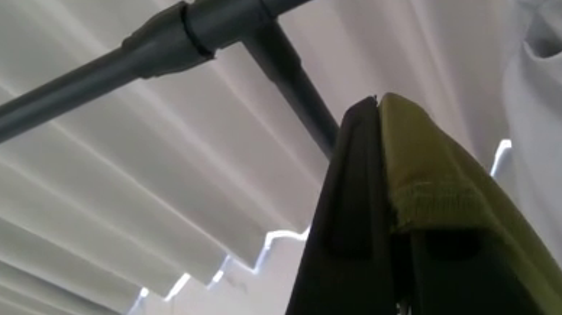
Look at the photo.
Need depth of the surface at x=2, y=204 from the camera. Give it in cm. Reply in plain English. About 127.3 centimetres from the camera.
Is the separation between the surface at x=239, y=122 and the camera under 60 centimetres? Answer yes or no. no
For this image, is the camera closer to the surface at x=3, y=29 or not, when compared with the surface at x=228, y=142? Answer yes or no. yes
